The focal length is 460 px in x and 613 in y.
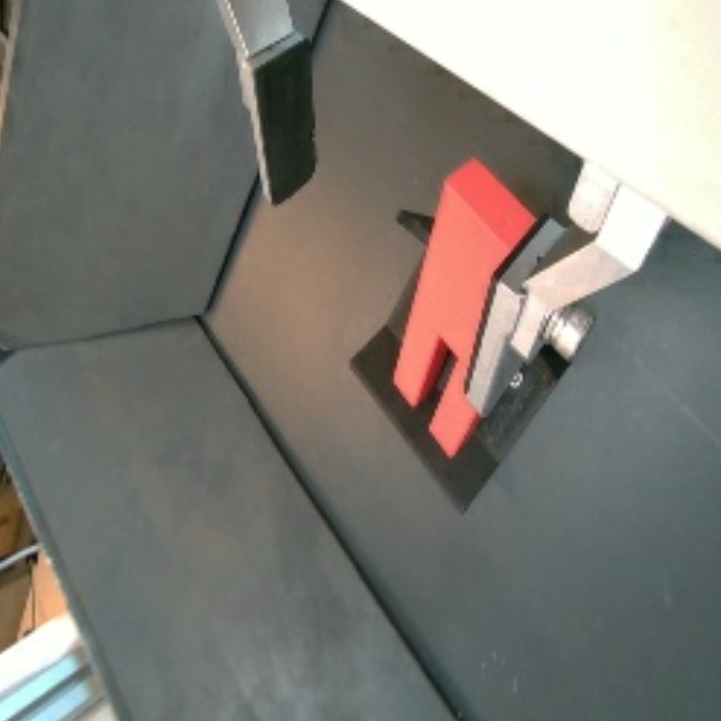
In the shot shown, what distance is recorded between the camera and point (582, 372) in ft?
1.01

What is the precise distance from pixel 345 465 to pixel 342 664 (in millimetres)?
125

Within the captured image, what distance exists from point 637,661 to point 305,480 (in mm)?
284

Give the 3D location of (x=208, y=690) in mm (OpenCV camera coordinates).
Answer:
(-126, 206, 376)

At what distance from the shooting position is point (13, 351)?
48.8 centimetres

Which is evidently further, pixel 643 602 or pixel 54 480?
pixel 54 480

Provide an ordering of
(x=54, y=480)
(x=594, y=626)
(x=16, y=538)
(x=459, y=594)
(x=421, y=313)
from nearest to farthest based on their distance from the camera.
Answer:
(x=421, y=313) → (x=594, y=626) → (x=459, y=594) → (x=54, y=480) → (x=16, y=538)

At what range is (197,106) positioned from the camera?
1.307 ft

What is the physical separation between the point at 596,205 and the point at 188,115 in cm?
39.4

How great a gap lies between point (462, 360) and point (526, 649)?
19.0 cm

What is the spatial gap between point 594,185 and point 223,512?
39.9cm

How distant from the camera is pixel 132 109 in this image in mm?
396

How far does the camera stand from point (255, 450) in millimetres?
445

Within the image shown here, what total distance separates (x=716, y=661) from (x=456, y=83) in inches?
13.06

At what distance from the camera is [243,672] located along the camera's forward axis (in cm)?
38.1

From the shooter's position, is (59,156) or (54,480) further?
(54,480)

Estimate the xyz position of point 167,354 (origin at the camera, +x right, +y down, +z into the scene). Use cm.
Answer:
(-20.4, -0.5, 48.0)

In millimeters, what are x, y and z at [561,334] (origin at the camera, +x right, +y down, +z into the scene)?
(46, -5, 104)

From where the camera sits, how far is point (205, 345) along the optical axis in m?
0.48

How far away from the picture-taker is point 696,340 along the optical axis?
272 mm

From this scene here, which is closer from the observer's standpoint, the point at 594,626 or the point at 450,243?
the point at 450,243

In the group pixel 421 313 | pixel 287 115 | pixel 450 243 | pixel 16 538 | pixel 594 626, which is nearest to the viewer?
pixel 287 115

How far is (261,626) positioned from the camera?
39.2 cm
